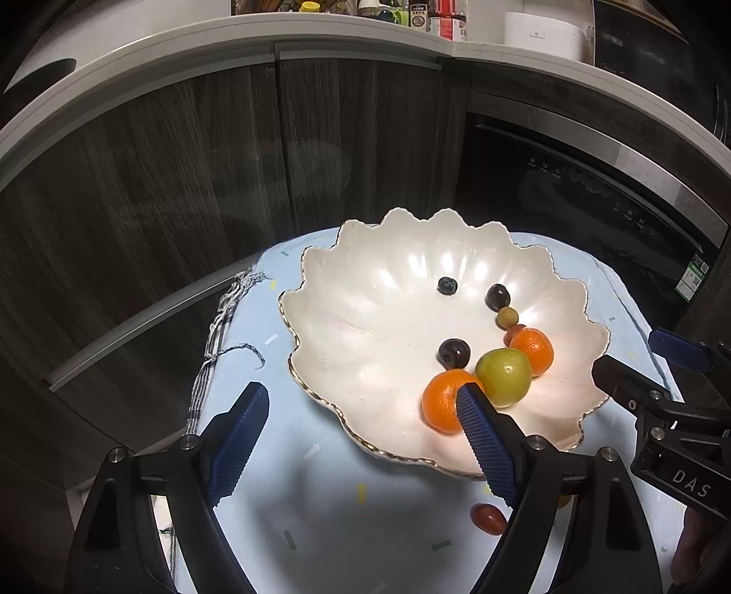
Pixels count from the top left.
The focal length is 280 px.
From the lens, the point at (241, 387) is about twenty-two centimetres away.
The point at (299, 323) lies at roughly twenty-one centimetres from the camera.
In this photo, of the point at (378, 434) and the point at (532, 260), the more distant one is the point at (532, 260).
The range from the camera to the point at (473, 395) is ten centimetres.
